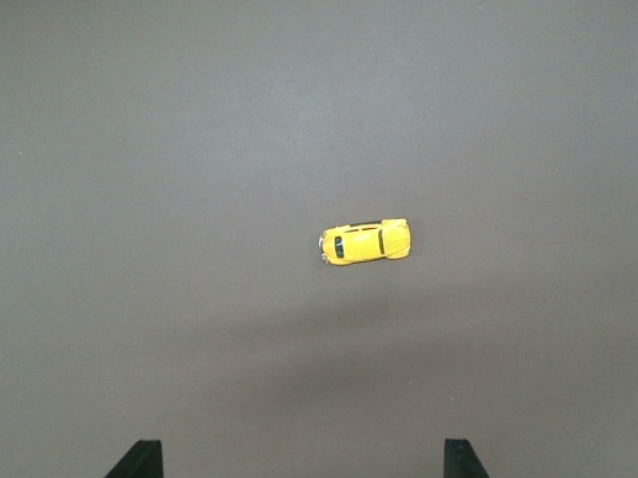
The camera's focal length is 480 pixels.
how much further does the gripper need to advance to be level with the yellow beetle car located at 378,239 15.9 in.
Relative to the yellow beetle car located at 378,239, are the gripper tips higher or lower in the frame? Lower.
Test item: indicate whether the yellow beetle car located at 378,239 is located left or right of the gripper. Right.
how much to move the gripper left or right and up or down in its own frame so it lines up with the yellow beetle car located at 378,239 Right: 2.4 in, up: 2.4 in.
